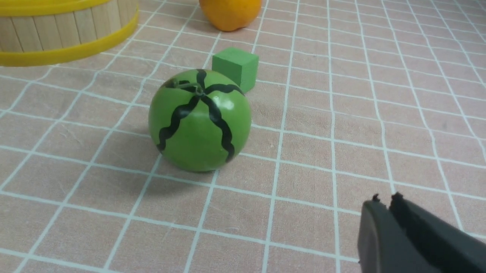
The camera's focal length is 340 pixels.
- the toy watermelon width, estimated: 7 cm
